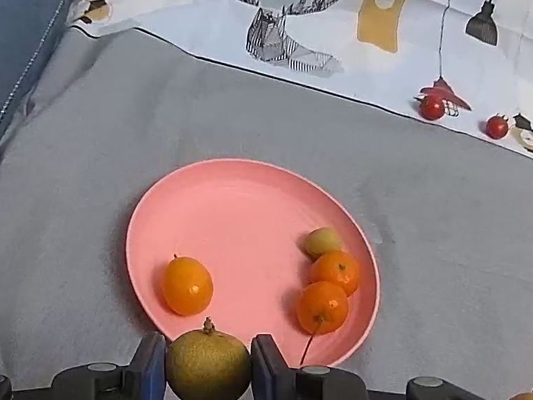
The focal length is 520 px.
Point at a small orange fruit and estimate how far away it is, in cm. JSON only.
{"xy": [337, 269], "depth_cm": 38.6}
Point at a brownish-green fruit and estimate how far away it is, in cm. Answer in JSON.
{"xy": [207, 362], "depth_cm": 13.4}
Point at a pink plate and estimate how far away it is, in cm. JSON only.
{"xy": [242, 215], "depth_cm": 43.1}
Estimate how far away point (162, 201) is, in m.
0.41
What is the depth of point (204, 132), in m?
0.49
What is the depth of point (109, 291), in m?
0.36
